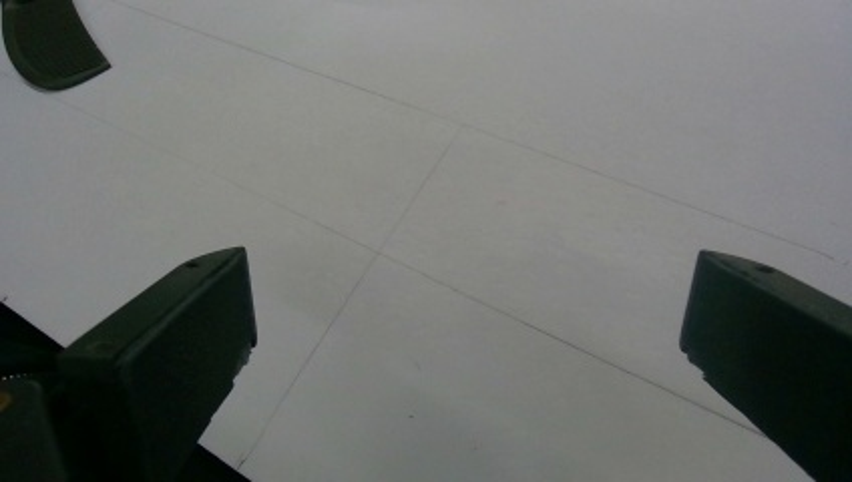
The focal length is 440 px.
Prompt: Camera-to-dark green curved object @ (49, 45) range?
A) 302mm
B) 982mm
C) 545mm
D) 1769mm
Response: A

